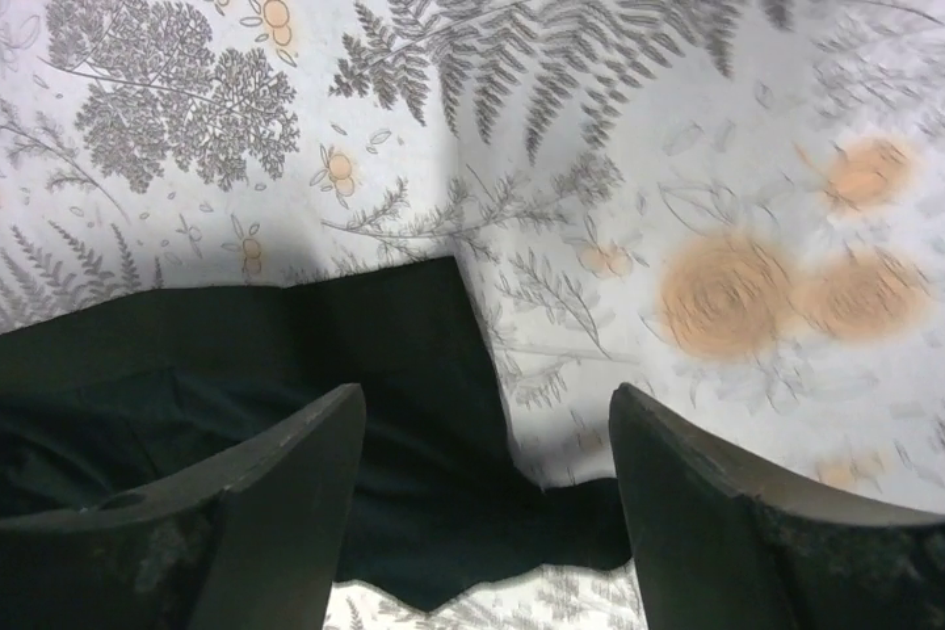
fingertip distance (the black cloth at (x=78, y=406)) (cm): 22.6
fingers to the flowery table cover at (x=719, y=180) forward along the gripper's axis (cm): 7.2
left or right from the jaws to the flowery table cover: right
